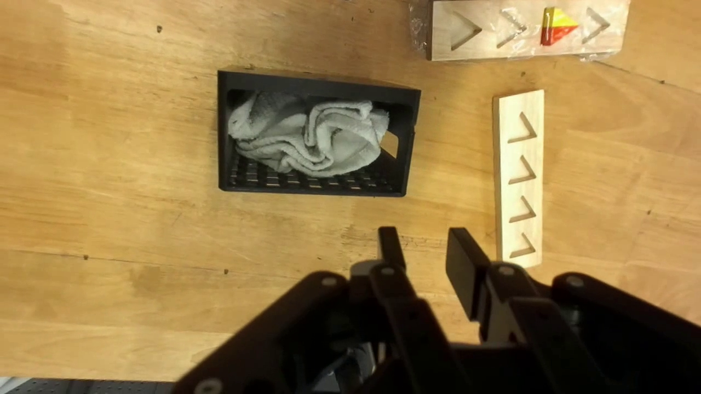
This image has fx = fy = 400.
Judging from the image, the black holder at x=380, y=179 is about 13.2 cm long.
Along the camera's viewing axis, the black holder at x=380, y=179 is 32.2 cm out.
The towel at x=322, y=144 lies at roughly 30.1 cm from the camera.
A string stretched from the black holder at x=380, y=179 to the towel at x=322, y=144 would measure 5.6 cm.
